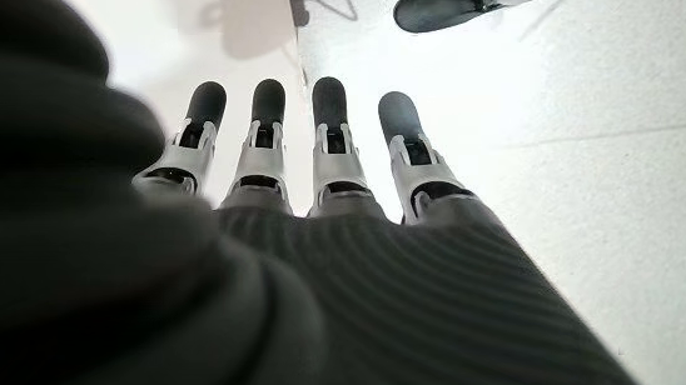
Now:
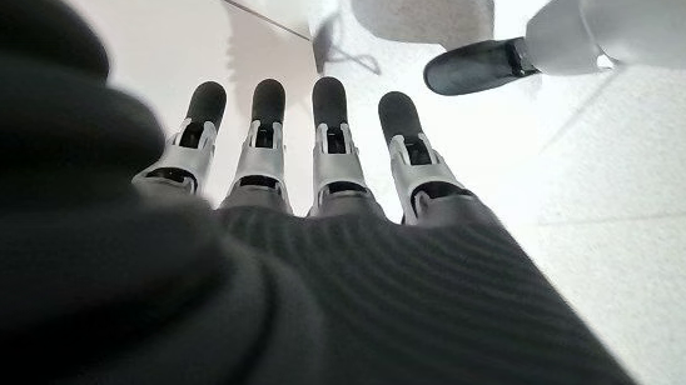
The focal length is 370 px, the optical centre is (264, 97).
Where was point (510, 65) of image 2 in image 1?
[473, 1]
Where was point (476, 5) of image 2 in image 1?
out of view
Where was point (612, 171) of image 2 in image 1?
[560, 97]
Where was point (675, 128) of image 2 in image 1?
[620, 56]
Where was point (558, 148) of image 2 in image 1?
[514, 78]
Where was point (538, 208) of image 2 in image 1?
[494, 132]
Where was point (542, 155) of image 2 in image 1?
[499, 85]
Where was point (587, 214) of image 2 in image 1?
[536, 136]
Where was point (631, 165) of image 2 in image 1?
[578, 91]
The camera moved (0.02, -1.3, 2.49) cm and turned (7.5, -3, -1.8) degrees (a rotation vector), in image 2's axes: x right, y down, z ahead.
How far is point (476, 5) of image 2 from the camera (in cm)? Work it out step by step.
Same point in image 1: out of view, so can't triangulate
Depth by eye ≈ 47.3 cm
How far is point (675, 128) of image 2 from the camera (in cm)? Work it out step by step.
Same point in image 1: (620, 56)
Lens distortion: too large to triangulate
Depth by eye ≈ 40.8 cm
